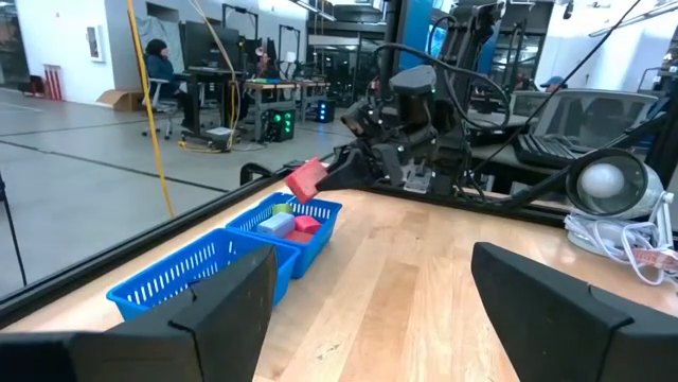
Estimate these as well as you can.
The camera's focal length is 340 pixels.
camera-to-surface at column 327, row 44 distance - 481 centimeters
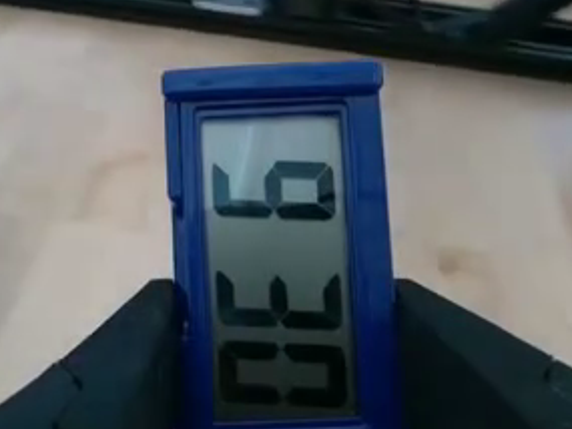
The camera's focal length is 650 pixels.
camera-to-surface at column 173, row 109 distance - 10 centimeters
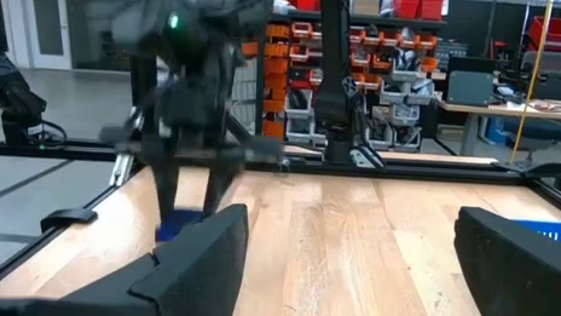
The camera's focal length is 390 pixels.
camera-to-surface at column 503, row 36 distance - 447 centimeters
